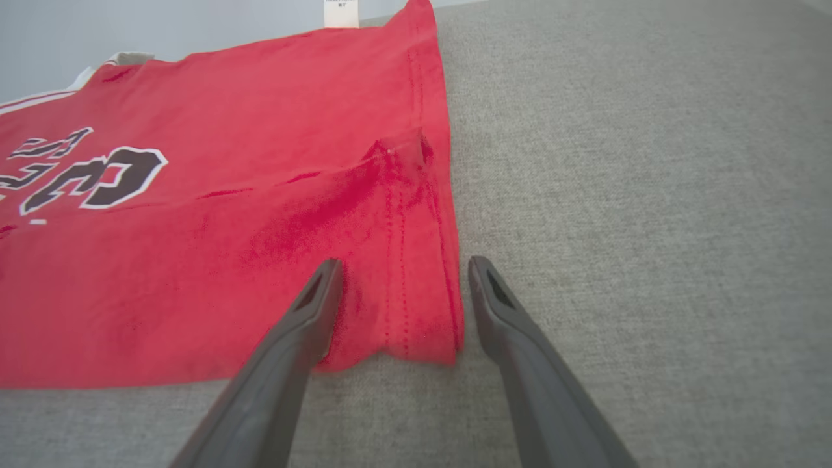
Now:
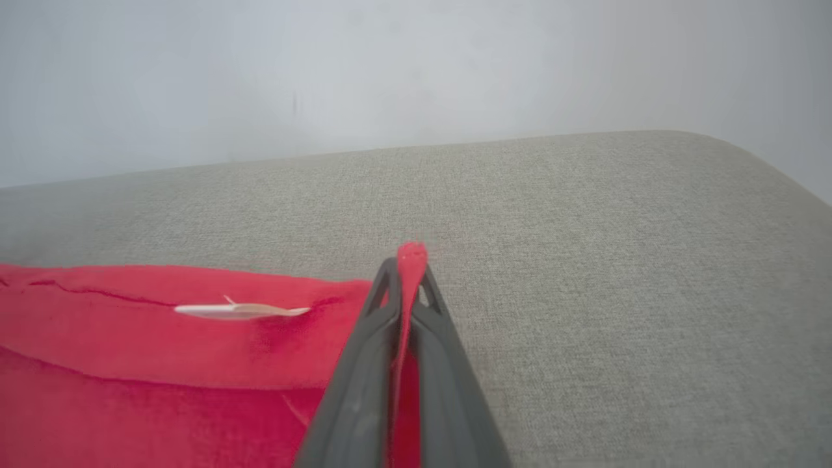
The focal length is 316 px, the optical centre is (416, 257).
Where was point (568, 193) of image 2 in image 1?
[576, 19]
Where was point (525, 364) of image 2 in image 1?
[528, 140]
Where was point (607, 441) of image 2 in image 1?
[608, 185]
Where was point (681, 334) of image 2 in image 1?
[686, 110]
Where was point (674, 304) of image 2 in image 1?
[681, 90]
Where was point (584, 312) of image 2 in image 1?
[588, 100]
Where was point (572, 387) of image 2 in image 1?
[574, 152]
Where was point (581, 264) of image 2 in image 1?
[587, 67]
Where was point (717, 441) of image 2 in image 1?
[718, 182]
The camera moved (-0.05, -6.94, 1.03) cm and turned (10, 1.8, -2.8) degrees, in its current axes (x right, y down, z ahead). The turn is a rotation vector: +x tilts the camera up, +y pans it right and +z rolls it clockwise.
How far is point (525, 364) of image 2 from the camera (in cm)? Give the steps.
Match in image 1: (528, 140)
Lens distortion: small
Without the rotation = (528, 140) rotated by (-10, -1.8, 2.8) degrees = (516, 205)
Parallax in y = 205 - 364 = -159 px
Pixels from centre = 205 - 257 = -52 px
Depth = (focal length * move down - pixels from centre * move ahead) / parallax = (316 * (-6.94) - (-52) * 1.03) / (-159) = (-2193.04 - (-53.56)) / (-159) = -2139.48 / (-159) = 13.5 cm
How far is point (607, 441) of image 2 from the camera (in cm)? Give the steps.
Match in image 1: (608, 185)
Lens distortion: small
Without the rotation = (608, 185) rotated by (-10, -1.8, 2.8) degrees = (593, 251)
Parallax in y = 251 - 441 = -190 px
Pixels from centre = 251 - 257 = -6 px
Depth = (focal length * move down - pixels from centre * move ahead) / parallax = (316 * (-6.94) - (-6) * 1.03) / (-190) = (-2193.04 - (-6.18)) / (-190) = -2186.86 / (-190) = 11.5 cm
